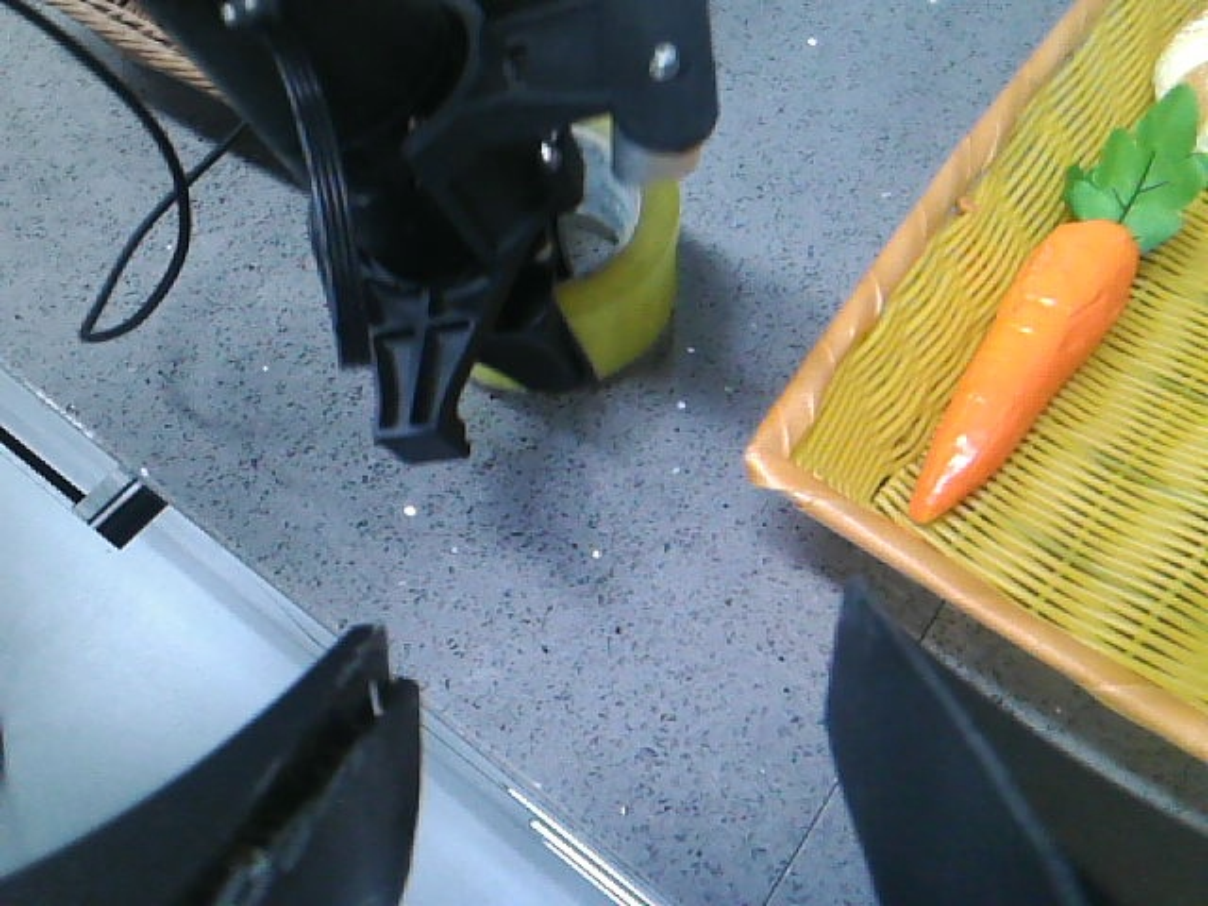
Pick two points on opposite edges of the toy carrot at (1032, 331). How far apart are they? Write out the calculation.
Actual size ≈ 18.8 cm
Opposite edges: (910, 511), (1194, 97)
Apparent size = sqrt((1194 - 910)^2 + (511 - 97)^2) = 502 px
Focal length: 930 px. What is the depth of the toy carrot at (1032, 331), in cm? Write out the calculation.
Distance from the camera = focal length * actual size / apparent size = 930 * 18.8 / 502 = 34.8 cm
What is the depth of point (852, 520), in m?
0.263
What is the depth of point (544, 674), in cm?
31.6
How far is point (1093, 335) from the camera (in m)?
0.338
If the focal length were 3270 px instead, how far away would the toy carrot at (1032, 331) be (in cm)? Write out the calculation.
Distance from the camera = focal length * actual size / apparent size = 3270 * 18.8 / 502 = 122.5 cm
